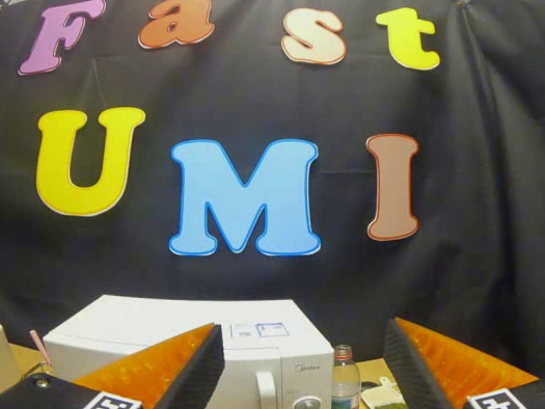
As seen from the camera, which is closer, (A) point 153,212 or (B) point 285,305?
(B) point 285,305

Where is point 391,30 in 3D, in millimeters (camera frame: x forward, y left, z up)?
(829, -338, 585)

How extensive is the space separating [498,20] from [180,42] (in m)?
0.920

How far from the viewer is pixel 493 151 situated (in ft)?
2.416

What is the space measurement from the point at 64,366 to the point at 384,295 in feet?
2.318

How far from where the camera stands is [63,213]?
28.44 inches

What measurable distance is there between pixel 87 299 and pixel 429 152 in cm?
95.5

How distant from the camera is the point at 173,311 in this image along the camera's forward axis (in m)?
0.528

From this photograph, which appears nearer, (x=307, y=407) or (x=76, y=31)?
(x=307, y=407)

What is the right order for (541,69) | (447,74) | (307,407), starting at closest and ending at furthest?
(307,407)
(541,69)
(447,74)

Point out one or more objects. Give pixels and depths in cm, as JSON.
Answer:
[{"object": "microwave", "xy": [255, 371], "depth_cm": 37.5}, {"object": "bottle", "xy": [345, 389], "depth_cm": 43.1}, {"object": "small dish", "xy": [387, 401], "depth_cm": 52.8}]

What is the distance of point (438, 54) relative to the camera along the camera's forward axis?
829mm

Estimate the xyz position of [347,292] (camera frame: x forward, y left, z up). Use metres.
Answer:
(0.770, -0.174, -0.241)

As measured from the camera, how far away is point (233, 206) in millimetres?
761

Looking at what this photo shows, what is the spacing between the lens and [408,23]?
32.92 inches

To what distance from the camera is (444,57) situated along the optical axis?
0.825 meters

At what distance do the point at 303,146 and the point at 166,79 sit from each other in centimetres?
40.6

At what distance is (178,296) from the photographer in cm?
73.7
